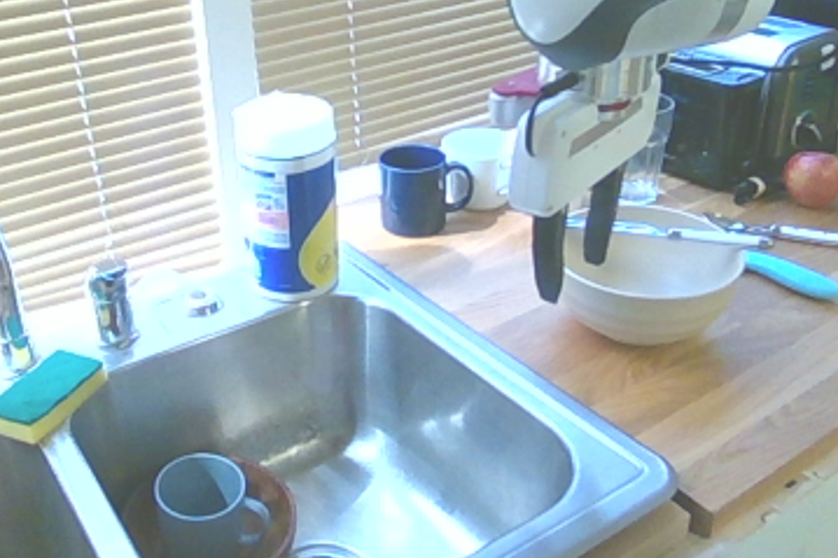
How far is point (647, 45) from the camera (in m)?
0.573
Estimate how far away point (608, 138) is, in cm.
73.4
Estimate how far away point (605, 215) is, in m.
0.798
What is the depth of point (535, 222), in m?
0.728
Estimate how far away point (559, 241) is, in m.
0.723
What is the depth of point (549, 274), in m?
0.744
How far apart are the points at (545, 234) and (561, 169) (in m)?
0.071
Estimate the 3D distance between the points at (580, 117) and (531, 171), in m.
0.057
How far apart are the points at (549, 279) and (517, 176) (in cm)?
11.5
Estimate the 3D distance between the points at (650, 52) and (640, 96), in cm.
19.7
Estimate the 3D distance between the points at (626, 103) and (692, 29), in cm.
14.0
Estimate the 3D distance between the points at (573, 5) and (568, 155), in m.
0.168
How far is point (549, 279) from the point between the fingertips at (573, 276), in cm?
5.5
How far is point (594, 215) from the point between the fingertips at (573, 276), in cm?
5.8
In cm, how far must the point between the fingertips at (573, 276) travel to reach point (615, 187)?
8.4
